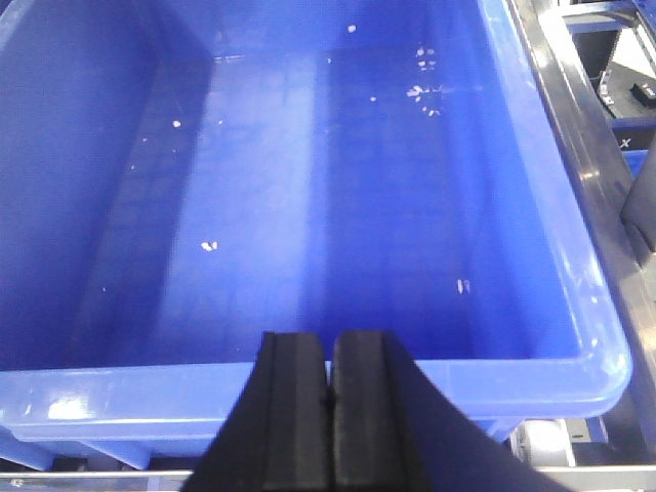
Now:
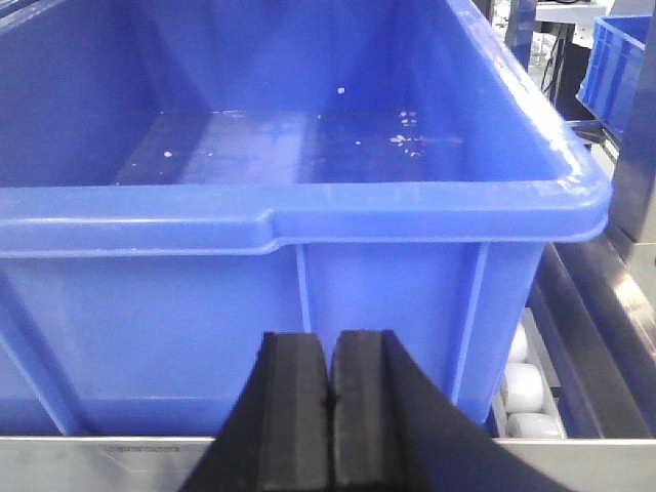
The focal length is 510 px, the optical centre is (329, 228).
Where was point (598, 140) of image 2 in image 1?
[630, 25]
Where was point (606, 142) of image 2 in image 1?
[639, 28]
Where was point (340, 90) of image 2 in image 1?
[351, 28]
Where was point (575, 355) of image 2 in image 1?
hidden
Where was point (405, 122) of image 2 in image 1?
[422, 65]
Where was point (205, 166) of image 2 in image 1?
[217, 140]
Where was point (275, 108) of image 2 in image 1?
[281, 50]
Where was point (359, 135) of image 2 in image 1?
[374, 88]
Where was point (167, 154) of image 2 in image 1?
[176, 124]
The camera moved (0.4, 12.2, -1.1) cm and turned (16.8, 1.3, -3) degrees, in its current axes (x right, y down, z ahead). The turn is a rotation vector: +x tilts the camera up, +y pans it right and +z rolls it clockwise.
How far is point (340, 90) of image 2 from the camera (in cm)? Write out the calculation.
Same point in image 1: (351, 28)
Lens distortion: small
Corrected for the turn = (351, 28) rotated by (-16.8, -1.3, 3) degrees = (344, 188)
Shift in y = 188 - 90 = 98 px
Pixels from centre = 188 - 228 = -40 px
Depth = (focal length · move down - pixels from centre · move ahead) / shift = (510 · 12.2 - (-40) · (-1.1)) / 98 = (6222 - 44) / 98 = 6178 / 98 = 63.0 cm
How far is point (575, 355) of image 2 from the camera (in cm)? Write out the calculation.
Same point in image 1: hidden, so can't triangulate
Estimated depth ≈ 34.4 cm
